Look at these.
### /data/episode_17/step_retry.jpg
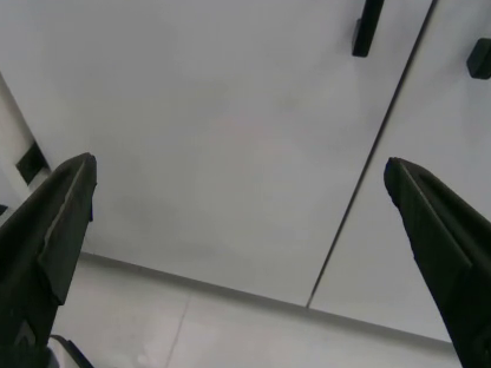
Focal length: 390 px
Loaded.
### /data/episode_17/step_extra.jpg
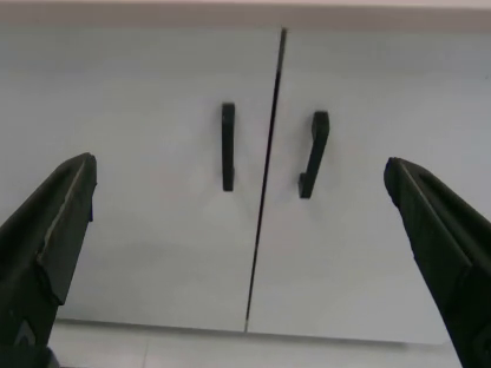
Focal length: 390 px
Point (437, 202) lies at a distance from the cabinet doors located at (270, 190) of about 30.3 cm.
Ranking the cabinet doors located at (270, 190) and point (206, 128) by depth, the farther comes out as the cabinet doors located at (270, 190).
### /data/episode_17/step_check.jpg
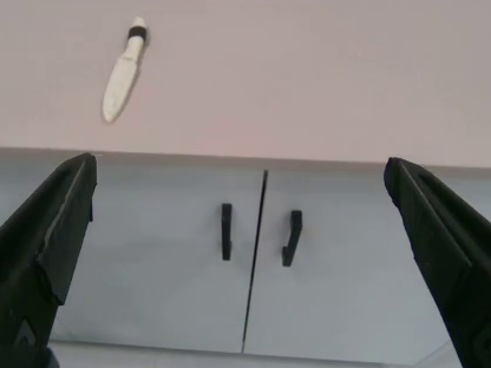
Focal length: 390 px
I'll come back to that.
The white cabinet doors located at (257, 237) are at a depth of 49.0 cm.
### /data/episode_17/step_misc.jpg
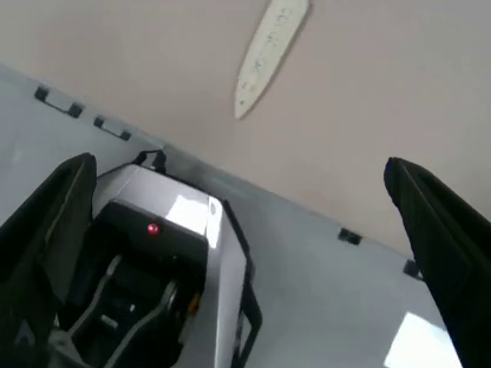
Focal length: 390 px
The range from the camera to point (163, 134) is 29.8 cm.
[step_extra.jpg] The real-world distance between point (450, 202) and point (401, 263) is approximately 43.3 cm.
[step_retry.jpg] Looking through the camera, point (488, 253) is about 8.9 cm away.
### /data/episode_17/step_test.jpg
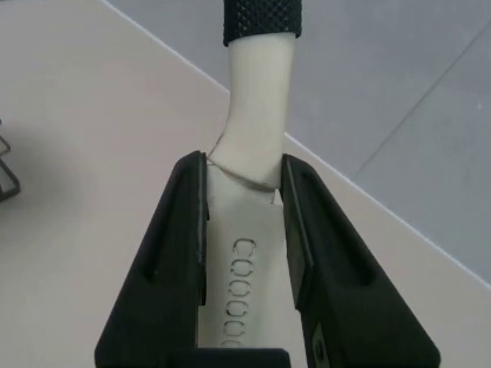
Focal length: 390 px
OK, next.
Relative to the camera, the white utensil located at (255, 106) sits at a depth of 10.1 cm.
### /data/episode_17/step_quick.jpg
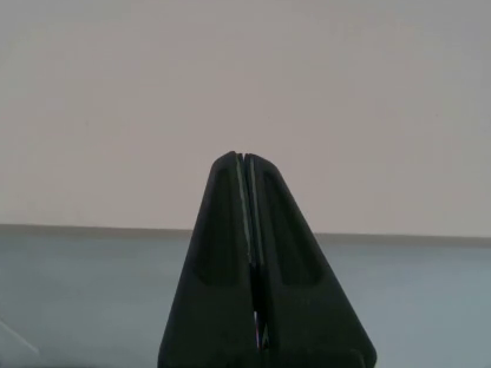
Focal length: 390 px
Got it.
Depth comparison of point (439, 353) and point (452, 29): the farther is point (439, 353).
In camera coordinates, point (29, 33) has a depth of 46.1 cm.
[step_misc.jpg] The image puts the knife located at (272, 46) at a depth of 27.0 cm.
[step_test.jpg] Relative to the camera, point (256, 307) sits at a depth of 11.5 cm.
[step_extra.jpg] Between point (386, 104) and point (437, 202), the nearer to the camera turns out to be point (437, 202).
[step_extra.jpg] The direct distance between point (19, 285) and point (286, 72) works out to 25.7 cm.
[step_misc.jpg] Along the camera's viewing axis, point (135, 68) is 29.0 cm out.
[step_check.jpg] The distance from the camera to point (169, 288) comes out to 61.0 cm.
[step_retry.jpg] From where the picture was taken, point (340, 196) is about 39.7 cm away.
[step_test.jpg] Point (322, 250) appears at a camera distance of 8.3 cm.
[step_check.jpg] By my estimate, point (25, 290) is 7.6 cm from the camera.
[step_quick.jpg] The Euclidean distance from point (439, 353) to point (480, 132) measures 35.5 cm.
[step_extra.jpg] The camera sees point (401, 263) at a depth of 50.1 cm.
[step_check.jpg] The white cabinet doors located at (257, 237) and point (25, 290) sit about 42.1 cm from each other.
